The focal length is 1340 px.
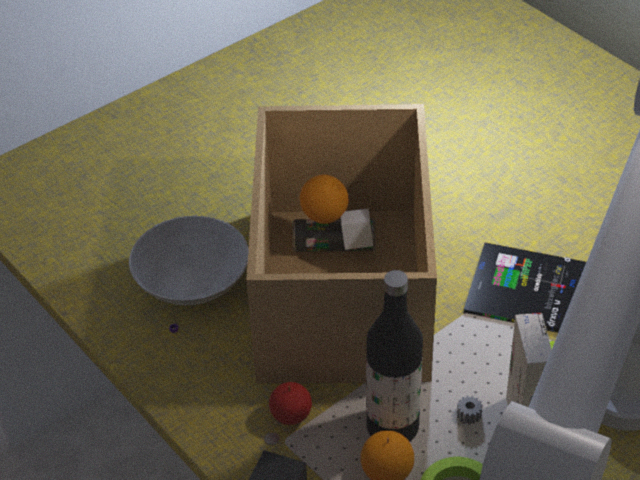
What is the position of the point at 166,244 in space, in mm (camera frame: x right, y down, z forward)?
(-249, 7, 2167)

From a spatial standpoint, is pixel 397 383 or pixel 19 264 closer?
pixel 397 383

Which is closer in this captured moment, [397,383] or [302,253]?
[397,383]

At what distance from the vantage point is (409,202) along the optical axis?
87.56 inches

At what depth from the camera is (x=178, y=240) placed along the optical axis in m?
2.174

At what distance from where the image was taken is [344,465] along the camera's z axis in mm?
1870

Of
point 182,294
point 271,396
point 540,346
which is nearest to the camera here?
point 540,346

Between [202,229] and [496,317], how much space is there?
1.629ft

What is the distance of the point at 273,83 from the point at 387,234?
46.3cm

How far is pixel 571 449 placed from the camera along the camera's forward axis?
1.340 meters

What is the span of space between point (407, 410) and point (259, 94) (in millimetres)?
847

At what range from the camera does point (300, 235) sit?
7.008 feet

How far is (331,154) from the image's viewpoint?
2152 millimetres

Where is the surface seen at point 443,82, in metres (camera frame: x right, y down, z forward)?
(0.230, -0.294, 2.493)

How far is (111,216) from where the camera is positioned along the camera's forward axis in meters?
2.252

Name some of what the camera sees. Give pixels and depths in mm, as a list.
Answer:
- gear (469, 410): 1907 mm
- bottle (394, 364): 1768 mm

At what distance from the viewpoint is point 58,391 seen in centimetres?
282.9

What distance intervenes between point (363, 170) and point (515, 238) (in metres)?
0.273
